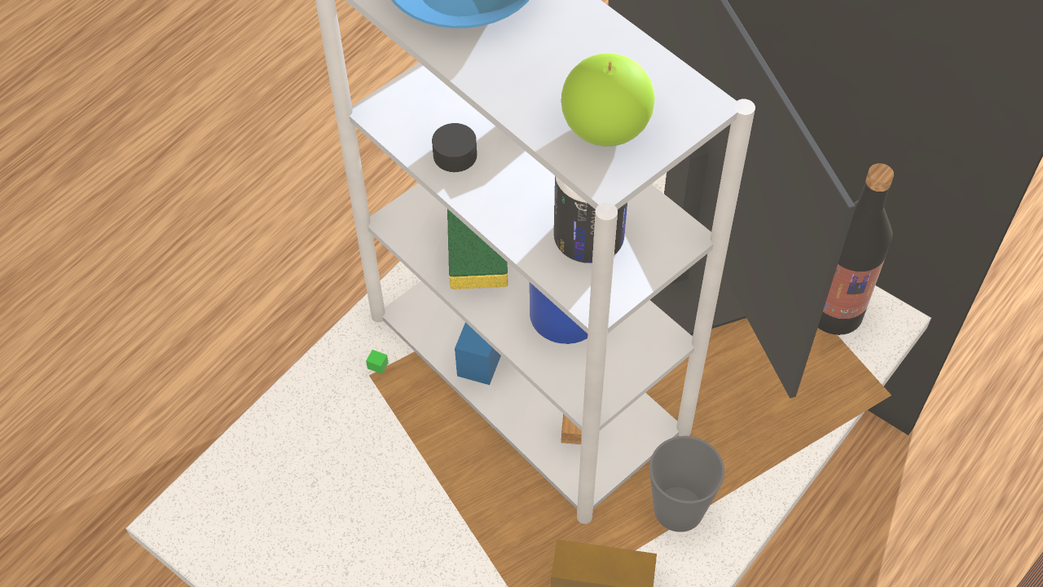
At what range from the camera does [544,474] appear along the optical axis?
1.752 meters

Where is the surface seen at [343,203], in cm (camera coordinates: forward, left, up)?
(279.4, 36.1, 18.2)

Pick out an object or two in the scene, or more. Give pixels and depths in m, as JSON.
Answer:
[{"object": "bottle", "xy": [860, 256], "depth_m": 1.726}, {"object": "cylinder", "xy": [454, 147], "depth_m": 1.485}]

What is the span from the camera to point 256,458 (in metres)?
1.777

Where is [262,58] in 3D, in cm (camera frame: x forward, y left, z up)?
(302.1, 56.7, 51.5)

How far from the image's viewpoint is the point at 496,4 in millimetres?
1348

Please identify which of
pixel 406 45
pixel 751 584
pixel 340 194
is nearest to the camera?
pixel 406 45

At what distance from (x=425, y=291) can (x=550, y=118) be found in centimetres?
67.7

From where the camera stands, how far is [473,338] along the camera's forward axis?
1782 mm

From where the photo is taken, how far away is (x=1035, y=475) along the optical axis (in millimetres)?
2441

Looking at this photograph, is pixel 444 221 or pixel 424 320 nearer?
pixel 444 221

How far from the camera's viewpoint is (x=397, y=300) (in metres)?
1.901

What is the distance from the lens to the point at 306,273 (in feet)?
8.848

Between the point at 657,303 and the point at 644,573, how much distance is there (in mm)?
420

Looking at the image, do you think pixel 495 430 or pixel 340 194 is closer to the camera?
pixel 495 430

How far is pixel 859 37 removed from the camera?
1905 millimetres

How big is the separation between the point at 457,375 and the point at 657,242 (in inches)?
18.76

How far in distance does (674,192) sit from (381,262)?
103.9 centimetres
